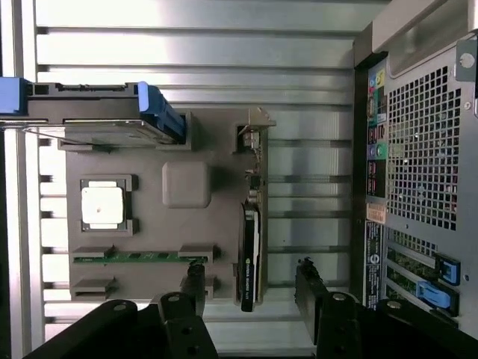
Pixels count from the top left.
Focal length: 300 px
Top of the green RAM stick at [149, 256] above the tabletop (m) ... 0.030
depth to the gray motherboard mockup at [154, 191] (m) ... 0.317
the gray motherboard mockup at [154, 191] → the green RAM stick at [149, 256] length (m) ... 0.069
